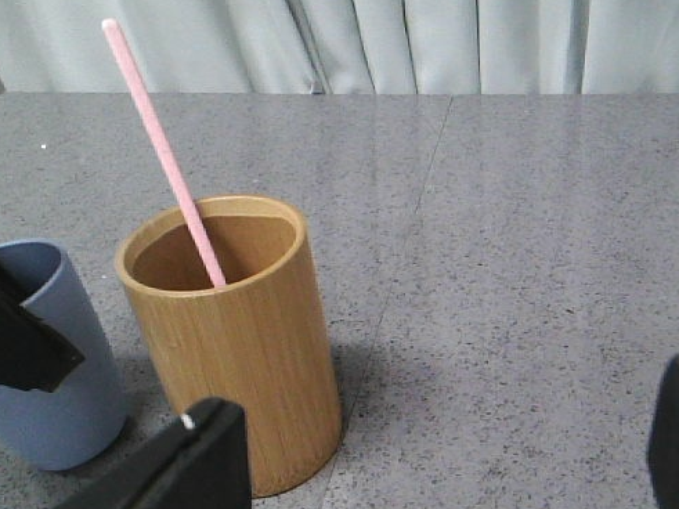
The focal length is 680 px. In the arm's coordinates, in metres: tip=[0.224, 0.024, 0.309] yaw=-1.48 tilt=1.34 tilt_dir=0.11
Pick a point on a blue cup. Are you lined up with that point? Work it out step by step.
Blue cup: at (65, 423)
Where the gripper would land if lowered straight down: below the image
Error right in the image ≈ -0.200 m
Error up in the image ≈ 0.155 m
Image right, in the arm's axes = (cos(yaw), sin(yaw)) = (cos(-1.48), sin(-1.48)) = (0.091, -0.996)
Image up, in the arm's axes = (-sin(yaw), cos(yaw)) = (0.996, 0.091)
Move = error right × image right + error up × image up = -0.200 × (0.091, -0.996) + 0.155 × (0.996, 0.091) = (0.136, 0.213) m
New position = tip + move = (0.224, 0.024) + (0.136, 0.213) = (0.360, 0.237) m
Distance to move = √(0.136² + 0.213²) = 0.253 m
Lined up (within 0.02 m)? 0.253 ≥ 0.02, so no
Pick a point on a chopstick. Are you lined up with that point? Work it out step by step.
Chopstick: at (162, 151)
Where the gripper would land if lowered straight down: below the image
Error right in the image ≈ -0.133 m
Error up in the image ≈ 0.210 m
Image right, in the arm's axes = (cos(yaw), sin(yaw)) = (cos(-1.48), sin(-1.48)) = (0.091, -0.996)
Image up, in the arm's axes = (-sin(yaw), cos(yaw)) = (0.996, 0.091)
Move = error right × image right + error up × image up = -0.133 × (0.091, -0.996) + 0.210 × (0.996, 0.091) = (0.197, 0.152) m
New position = tip + move = (0.224, 0.024) + (0.197, 0.152) = (0.421, 0.176) m
Distance to move = √(0.197² + 0.152²) = 0.249 m
Lined up (within 0.02 m)? 0.249 ≥ 0.02, so no
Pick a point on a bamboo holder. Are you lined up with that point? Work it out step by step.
Bamboo holder: at (242, 342)
Where the gripper would land if lowered straight down: below the image
Error right in the image ≈ -0.093 m
Error up in the image ≈ 0.140 m
Image right, in the arm's axes = (cos(yaw), sin(yaw)) = (cos(-1.48), sin(-1.48)) = (0.091, -0.996)
Image up, in the arm's axes = (-sin(yaw), cos(yaw)) = (0.996, 0.091)
Move = error right × image right + error up × image up = -0.093 × (0.091, -0.996) + 0.140 × (0.996, 0.091) = (0.131, 0.105) m
New position = tip + move = (0.224, 0.024) + (0.131, 0.105) = (0.355, 0.129) m
Distance to move = √(0.131² + 0.105²) = 0.168 m
Lined up (within 0.02 m)? 0.168 ≥ 0.02, so no
